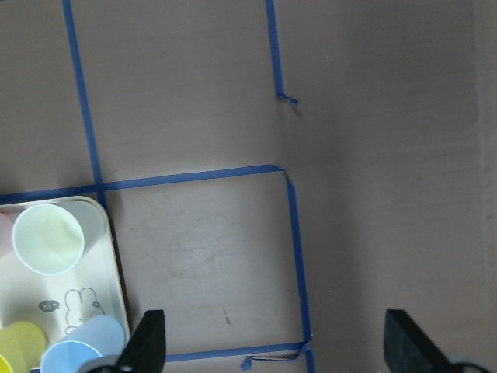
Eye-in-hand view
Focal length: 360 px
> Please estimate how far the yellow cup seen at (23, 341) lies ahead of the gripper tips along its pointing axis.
25 centimetres
